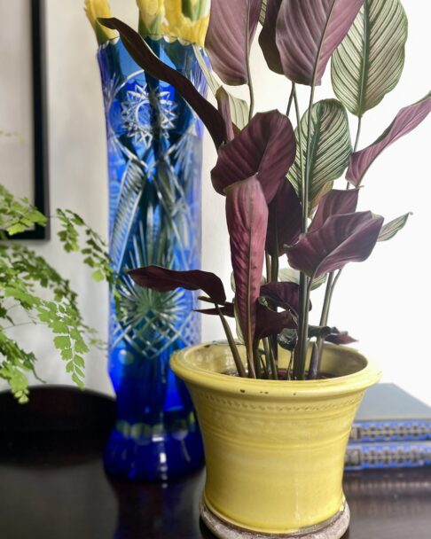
Q1. Is the camera closer to the thin green stem at pixel (304, 225) than to the blue cut glass vase at pixel (147, 241)?
A1. Yes

Q2. Tell me the distance from the viewpoint to the purple leaf at pixel (247, 249). Roughly is fine.
A2. Approximately 485 millimeters

Q3. What's the straight distance from the yellow glazed pot at pixel (275, 442) over to the purple leaf at pixel (247, 249)? Roughly is fine.
A3. Approximately 143 millimeters

Q4. closest to cam between pixel (413, 85) and the yellow glazed pot?
A4. The yellow glazed pot

